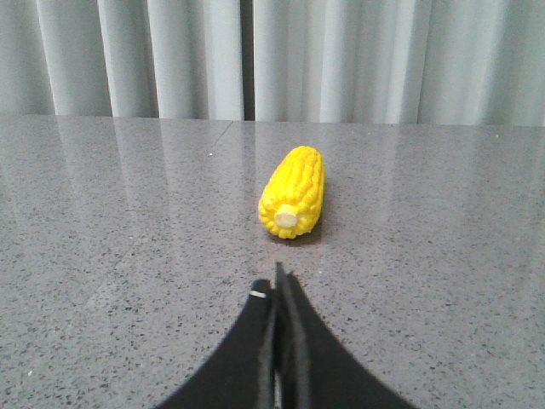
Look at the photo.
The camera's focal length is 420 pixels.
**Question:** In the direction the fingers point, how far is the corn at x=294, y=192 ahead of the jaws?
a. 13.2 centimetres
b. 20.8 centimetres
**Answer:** b.

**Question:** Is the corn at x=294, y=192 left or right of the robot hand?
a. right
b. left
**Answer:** a.

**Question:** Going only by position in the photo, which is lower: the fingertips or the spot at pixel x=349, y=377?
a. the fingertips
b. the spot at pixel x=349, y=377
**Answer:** b.

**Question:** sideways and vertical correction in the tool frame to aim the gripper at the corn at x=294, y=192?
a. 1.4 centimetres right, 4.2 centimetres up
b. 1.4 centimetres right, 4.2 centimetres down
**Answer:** b.

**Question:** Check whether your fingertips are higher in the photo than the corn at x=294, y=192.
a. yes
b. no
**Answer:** b.

